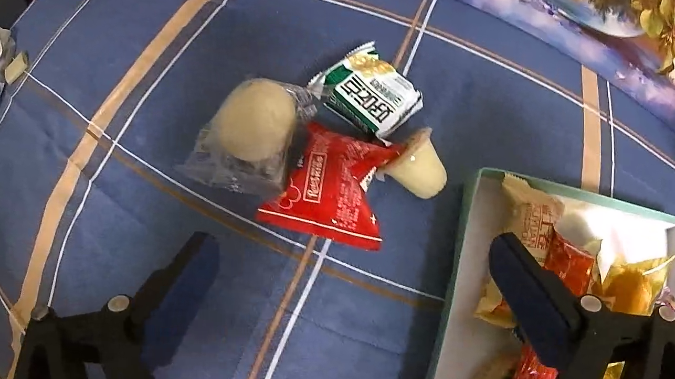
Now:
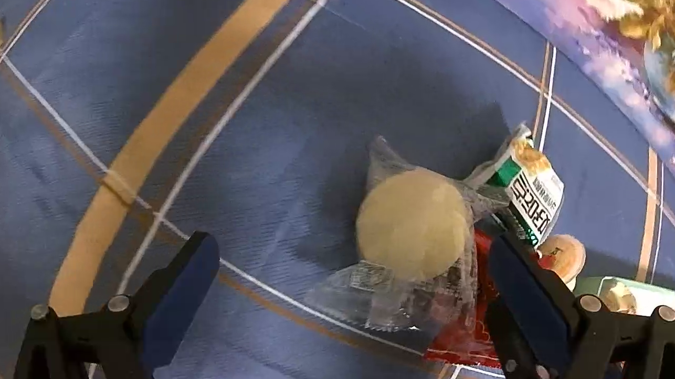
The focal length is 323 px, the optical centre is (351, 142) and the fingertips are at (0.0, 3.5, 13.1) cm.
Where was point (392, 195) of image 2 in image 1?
[234, 98]
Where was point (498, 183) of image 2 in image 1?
[327, 82]
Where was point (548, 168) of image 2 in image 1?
[391, 71]
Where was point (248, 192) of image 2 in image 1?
[164, 119]
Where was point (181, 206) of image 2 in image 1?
[127, 134]
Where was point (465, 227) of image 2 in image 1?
[291, 113]
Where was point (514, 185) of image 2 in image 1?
[346, 84]
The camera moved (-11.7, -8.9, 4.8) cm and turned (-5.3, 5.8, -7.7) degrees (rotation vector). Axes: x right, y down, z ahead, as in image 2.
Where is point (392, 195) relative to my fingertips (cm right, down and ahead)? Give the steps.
In image 1: (234, 98)
Lens distortion: small
With the camera's turn undone = (234, 98) rotated by (5.3, -5.8, 7.7) degrees = (202, 46)
Parallax in x = 202 - 392 = -190 px
Pixels from centre = 202 - 351 = -149 px
Depth = (focal length × move right - pixels from centre × move ahead) / parallax = (323 × (-11.7) - (-149) × 4.8) / (-190) = (-3779.1 - (-715.2)) / (-190) = -3063.9 / (-190) = 16.1 cm
Right of the camera = (x - centre x) × depth / focal length = (392 - 351) × 16.1 / 323 = 2.0 cm
Down from the camera = (y - centre y) × depth / focal length = (195 - 142) × 16.1 / 323 = 2.6 cm
From the fingertips = (right, down, depth) - fingertips = (2.0, 2.6, 16.1) - (0.0, 3.5, 13.1) = (2.0, -0.9, 3.0) cm
If I closed now, would that point be between the fingertips? no
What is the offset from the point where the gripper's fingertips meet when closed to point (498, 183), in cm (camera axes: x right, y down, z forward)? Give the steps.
In image 1: (327, 82)
Lens distortion: small
With the camera's turn undone = (327, 82) rotated by (5.3, -5.8, 7.7) degrees = (304, 45)
Parallax in x = 304 - 498 = -194 px
Pixels from centre = 304 - 351 = -47 px
Depth = (focal length × move right - pixels from centre × move ahead) / parallax = (323 × (-11.7) - (-47) × 4.8) / (-194) = (-3779.1 - (-225.6)) / (-194) = -3553.5 / (-194) = 18.3 cm
Right of the camera ≈ 9.1 cm
Down from the camera ≈ 2.5 cm
From the fingertips = (right, down, depth) - fingertips = (9.1, 2.5, 18.3) - (0.0, 3.5, 13.1) = (9.1, -1.0, 5.2) cm
If I closed now, would that point be between the fingertips? no
